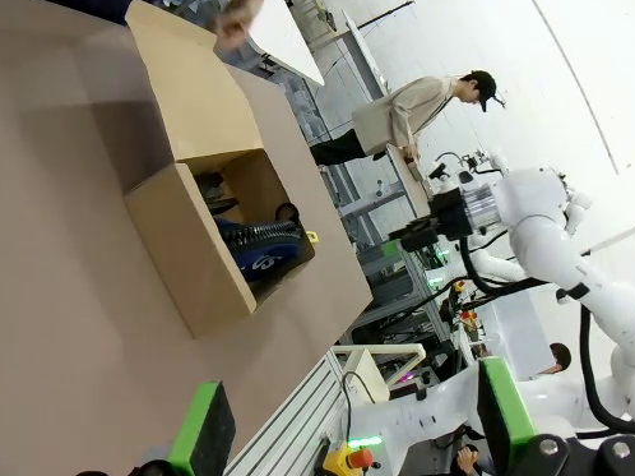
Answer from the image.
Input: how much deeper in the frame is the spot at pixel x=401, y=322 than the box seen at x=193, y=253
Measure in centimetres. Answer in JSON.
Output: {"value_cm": 227.2}
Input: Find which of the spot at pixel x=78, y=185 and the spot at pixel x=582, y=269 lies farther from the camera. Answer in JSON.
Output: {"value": "spot at pixel x=582, y=269"}
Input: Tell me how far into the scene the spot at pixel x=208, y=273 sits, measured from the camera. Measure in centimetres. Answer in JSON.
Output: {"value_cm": 48.5}
